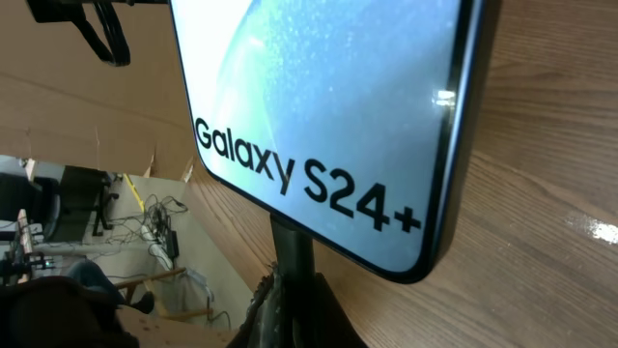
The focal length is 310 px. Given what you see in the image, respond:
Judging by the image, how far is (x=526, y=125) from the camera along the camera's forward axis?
14.84 inches

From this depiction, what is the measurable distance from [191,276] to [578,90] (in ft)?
7.588

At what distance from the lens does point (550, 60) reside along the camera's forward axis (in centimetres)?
37.1

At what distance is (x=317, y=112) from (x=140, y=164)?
801 millimetres

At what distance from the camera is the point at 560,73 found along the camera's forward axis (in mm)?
363

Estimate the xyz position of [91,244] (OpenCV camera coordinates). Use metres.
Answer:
(-2.171, 0.720, 3.138)

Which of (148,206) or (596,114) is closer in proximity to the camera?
(596,114)

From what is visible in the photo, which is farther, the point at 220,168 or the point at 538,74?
the point at 538,74

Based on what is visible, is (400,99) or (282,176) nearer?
(400,99)

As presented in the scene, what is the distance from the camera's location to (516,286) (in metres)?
0.360

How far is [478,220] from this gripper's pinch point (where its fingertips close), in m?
0.373

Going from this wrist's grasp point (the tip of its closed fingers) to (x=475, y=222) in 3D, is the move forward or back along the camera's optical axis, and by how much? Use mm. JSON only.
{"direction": "forward", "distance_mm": 303}

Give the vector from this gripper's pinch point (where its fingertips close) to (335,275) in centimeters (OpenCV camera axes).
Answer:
(4.9, 13.7, 42.6)

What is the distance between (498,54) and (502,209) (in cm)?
20.2

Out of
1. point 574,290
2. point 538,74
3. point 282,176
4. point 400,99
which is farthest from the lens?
point 538,74

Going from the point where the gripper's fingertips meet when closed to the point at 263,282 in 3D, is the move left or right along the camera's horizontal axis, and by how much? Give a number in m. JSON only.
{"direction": "left", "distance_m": 0.082}

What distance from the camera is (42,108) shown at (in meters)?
0.582

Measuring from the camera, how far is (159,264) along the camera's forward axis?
247.0cm

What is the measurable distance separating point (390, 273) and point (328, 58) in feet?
0.134

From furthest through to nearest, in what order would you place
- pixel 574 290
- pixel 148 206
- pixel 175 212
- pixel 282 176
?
pixel 148 206
pixel 175 212
pixel 574 290
pixel 282 176

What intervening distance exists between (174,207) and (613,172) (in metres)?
2.591

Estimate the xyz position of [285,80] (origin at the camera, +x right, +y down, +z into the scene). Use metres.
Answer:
(-0.004, -0.018, 0.062)

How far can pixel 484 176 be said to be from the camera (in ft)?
1.309

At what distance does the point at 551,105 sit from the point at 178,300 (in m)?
2.461

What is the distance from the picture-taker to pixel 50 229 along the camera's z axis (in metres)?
2.995

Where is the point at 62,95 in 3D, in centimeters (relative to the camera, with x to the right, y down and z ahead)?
(-46.6, -14.8, 59.3)

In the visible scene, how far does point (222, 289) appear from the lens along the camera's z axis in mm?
1958
